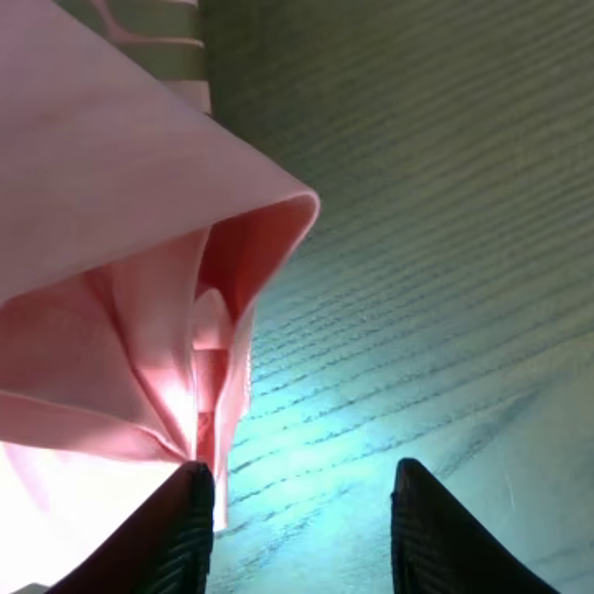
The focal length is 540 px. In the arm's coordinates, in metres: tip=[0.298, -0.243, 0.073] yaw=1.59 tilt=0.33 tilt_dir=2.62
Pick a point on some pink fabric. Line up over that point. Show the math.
Pink fabric: at (32, 233)
Where the gripper would land: (245, 358)
Gap right in the image ≈ -0.048 m
Gap up in the image ≈ 0.043 m
Image right, in the arm's axes = (cos(yaw), sin(yaw)) = (cos(1.59), sin(1.59)) = (-0.019, 1.000)
Image up, in the arm's axes = (-sin(yaw), cos(yaw)) = (-1.000, -0.019)
Move = gap right × image right + gap up × image up = -0.048 × (-0.019, 1.000) + 0.043 × (-1.000, -0.019) = (-0.042, -0.049) m
New position = tip + move = (0.298, -0.243) + (-0.042, -0.049) = (0.256, -0.292) m
Distance to move = √((-0.042)² + (-0.049)²) = 0.065 m
Lined up before the move (within 0.02 m)? 0.065 ≥ 0.02, so no
